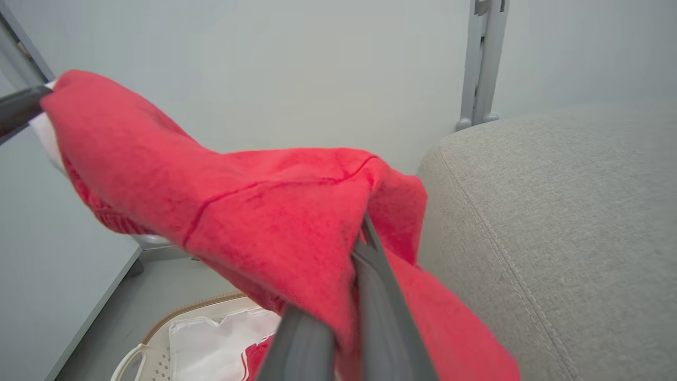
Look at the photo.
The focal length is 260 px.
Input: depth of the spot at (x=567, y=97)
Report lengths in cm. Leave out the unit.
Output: 61.5
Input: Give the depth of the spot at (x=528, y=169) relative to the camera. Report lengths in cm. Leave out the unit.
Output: 28.0
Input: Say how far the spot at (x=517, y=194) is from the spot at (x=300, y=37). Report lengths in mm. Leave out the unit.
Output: 504
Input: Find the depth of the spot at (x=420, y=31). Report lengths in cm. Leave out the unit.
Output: 53.9
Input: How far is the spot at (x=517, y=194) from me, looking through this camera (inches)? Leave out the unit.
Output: 10.3
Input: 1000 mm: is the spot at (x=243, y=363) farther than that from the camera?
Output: nope
